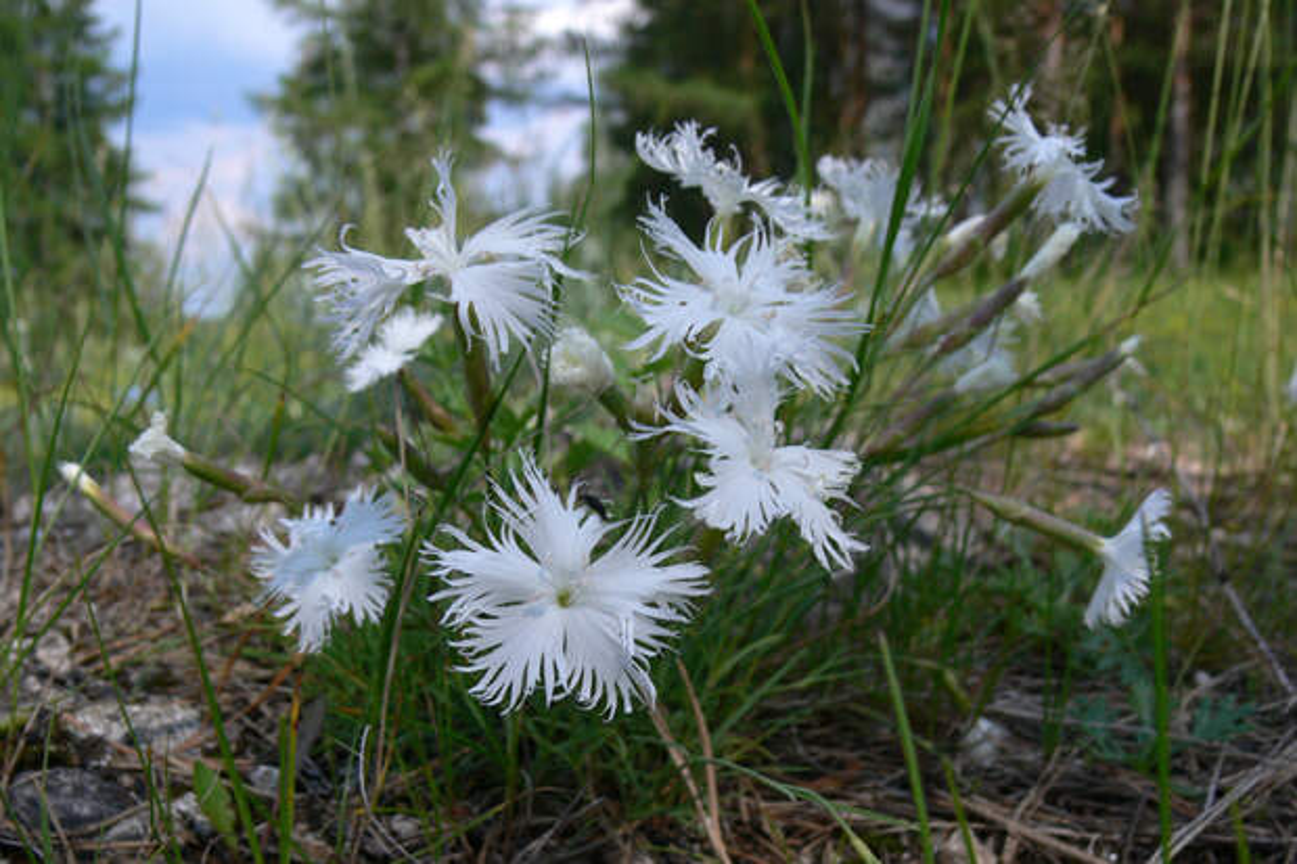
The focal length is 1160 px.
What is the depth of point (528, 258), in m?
0.15
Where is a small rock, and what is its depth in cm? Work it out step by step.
Location: (143, 718)
Opposite edges: (63, 726), (201, 722)
Apparent size = √((201 − 63)² + (726 − 722)²) = 138 px
True size ≈ 2.2 cm
Depth = focal length × true size / apparent size = 1160 × 2.2 / 138 = 18.5 cm
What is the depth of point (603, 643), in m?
0.13
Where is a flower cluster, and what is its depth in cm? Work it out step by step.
Location: (726, 406)
Opposite edges: (258, 565), (1128, 222)
Apparent size = √((1128 − 258)² + (565 − 222)²) = 935 px
True size ≈ 11.6 cm
Depth = focal length × true size / apparent size = 1160 × 11.6 / 935 = 14.4 cm
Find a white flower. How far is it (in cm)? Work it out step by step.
Location: (561, 599)
Opposite edges: (429, 563), (685, 620)
Apparent size = √((685 − 429)² + (620 − 563)²) = 262 px
True size ≈ 3.0 cm
Depth = focal length × true size / apparent size = 1160 × 3.0 / 262 = 13.3 cm
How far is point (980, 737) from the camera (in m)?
0.19
